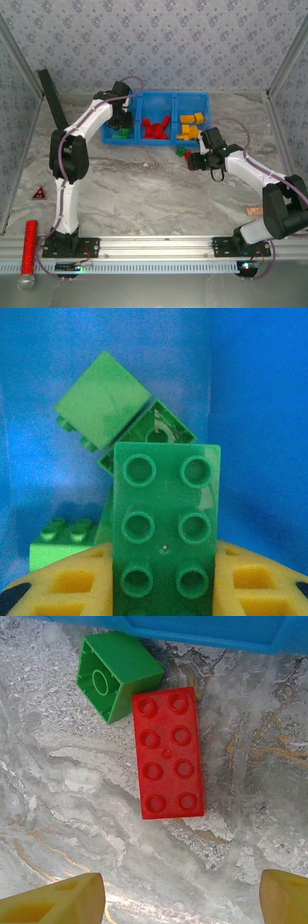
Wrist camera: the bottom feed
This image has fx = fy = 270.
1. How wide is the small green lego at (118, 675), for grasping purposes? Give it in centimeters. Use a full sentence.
The estimated width of the small green lego at (118, 675) is 4.2 centimeters.
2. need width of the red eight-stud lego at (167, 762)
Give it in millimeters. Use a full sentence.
The breadth of the red eight-stud lego at (167, 762) is about 32 millimeters.
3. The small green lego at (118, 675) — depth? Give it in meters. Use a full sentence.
The small green lego at (118, 675) appears at a camera distance of 0.125 meters.
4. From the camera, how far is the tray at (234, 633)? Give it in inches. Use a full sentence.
In camera coordinates, the tray at (234, 633) has a depth of 4.4 inches.
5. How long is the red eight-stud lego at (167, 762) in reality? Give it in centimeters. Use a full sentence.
At its longest, the red eight-stud lego at (167, 762) measures roughly 6.3 centimeters.
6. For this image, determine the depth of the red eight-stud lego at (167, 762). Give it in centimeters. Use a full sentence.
Measured from the camera, the red eight-stud lego at (167, 762) is 13.4 centimeters away.
